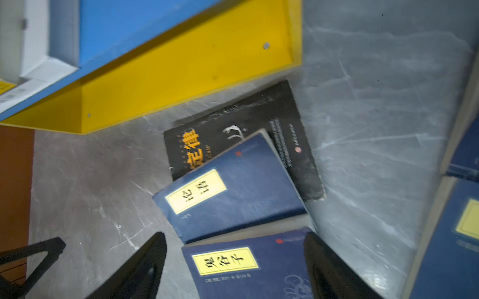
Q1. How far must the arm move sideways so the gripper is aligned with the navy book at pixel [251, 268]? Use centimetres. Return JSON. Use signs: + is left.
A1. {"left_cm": -2.4}

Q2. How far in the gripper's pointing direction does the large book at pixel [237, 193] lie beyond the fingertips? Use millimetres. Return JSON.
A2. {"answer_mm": 106}

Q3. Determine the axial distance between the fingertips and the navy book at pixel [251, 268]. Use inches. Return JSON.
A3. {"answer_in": 2.4}

